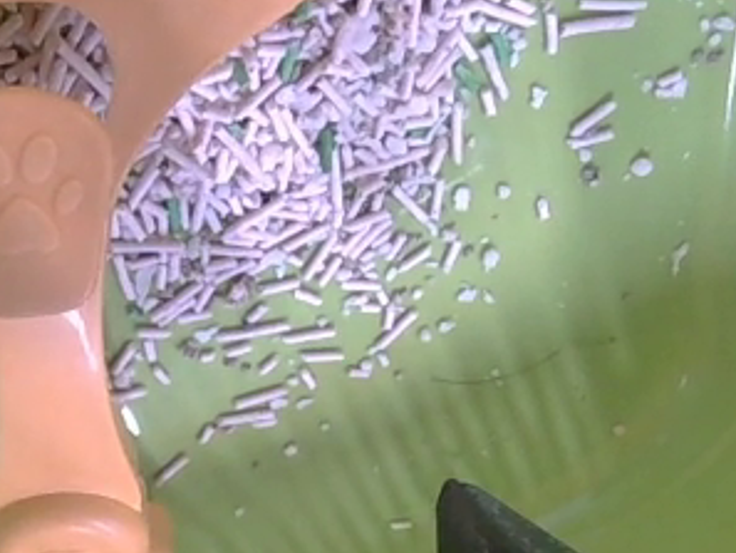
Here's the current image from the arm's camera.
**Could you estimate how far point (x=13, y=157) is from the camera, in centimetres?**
10.6

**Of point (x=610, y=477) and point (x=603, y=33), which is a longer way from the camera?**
point (x=610, y=477)

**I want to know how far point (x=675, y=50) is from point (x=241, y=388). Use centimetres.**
10.1

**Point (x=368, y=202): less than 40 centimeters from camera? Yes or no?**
Yes

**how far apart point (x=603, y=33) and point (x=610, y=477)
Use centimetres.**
12.3

